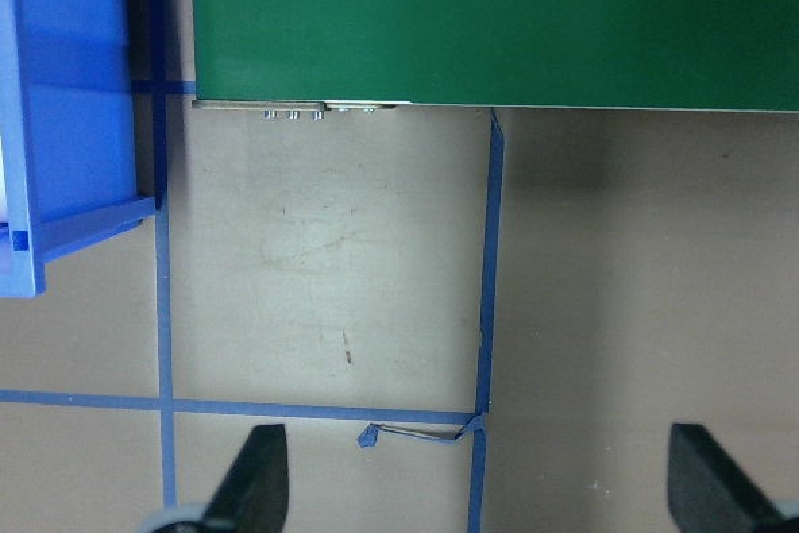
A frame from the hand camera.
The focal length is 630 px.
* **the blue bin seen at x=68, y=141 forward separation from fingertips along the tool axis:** 209 millimeters
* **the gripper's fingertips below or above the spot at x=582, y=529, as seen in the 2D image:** above
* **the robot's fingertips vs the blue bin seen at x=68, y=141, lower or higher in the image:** lower
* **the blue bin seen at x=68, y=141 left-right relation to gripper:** left
